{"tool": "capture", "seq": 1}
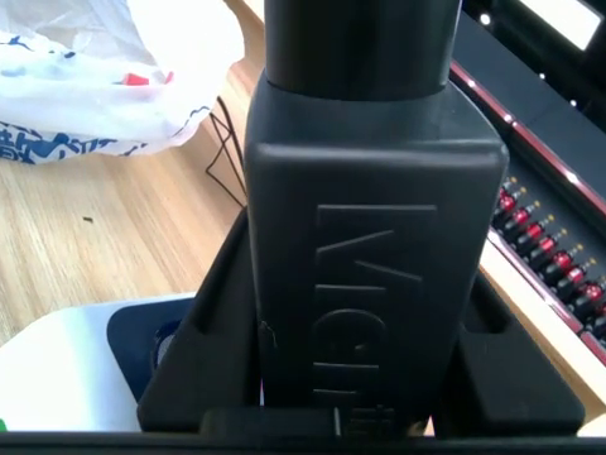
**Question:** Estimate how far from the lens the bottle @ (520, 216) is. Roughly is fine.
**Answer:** 1831 mm.

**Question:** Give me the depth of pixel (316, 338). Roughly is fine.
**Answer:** 72 mm.

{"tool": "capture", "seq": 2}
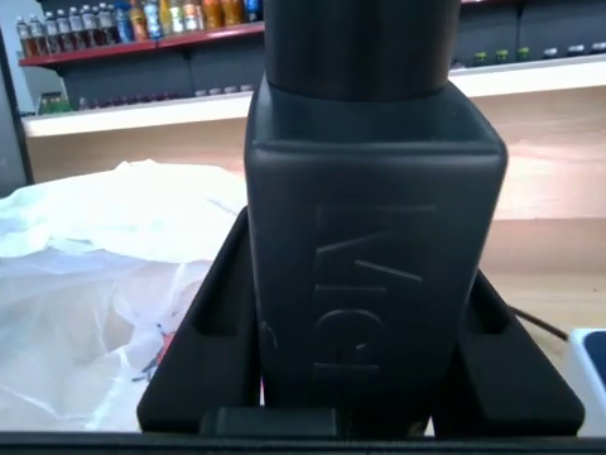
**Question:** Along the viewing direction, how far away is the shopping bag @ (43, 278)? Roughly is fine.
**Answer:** 302 mm.

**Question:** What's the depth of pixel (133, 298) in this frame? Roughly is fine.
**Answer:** 349 mm.

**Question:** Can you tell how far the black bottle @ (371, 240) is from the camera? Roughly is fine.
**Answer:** 61 mm.

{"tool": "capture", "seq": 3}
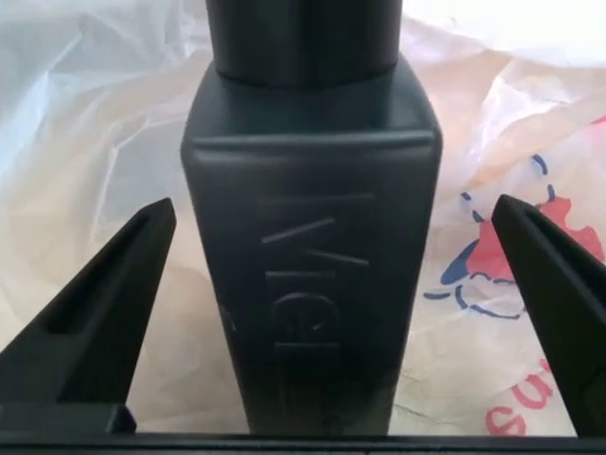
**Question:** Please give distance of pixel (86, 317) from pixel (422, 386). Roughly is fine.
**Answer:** 93 mm.

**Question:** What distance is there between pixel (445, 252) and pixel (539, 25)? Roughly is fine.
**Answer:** 85 mm.

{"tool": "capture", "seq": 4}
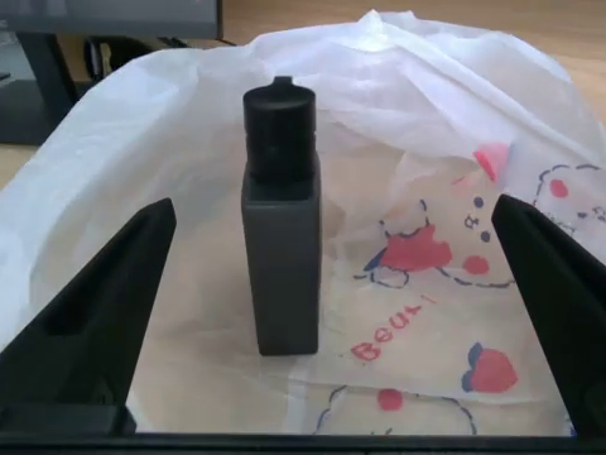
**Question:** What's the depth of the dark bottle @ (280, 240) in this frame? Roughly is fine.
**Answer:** 175 mm.

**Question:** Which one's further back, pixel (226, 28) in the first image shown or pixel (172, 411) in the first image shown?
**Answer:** Pixel (226, 28) in the first image shown.

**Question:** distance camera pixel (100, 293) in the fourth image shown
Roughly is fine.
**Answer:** 86 mm.

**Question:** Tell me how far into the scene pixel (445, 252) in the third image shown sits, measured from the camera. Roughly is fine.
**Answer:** 158 mm.

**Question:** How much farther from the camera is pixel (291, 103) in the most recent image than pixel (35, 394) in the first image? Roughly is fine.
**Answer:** 68 mm.

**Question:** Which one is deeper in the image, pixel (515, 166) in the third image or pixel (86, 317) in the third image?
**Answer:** Pixel (515, 166) in the third image.

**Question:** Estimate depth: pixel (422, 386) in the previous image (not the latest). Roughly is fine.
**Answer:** 121 mm.

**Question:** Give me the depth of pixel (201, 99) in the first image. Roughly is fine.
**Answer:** 272 mm.

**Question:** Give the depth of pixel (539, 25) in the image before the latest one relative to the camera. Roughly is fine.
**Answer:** 140 mm.

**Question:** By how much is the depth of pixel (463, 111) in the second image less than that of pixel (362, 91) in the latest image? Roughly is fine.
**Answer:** 198 mm.

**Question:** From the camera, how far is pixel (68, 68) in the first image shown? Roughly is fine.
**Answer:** 190 mm.

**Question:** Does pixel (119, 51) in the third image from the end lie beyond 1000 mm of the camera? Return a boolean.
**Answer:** True

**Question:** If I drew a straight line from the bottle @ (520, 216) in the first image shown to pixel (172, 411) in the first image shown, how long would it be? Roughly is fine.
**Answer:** 2030 mm.

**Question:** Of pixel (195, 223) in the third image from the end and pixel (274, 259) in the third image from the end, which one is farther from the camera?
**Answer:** Pixel (195, 223) in the third image from the end.

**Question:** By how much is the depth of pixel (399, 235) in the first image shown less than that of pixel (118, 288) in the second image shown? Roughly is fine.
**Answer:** 286 mm.

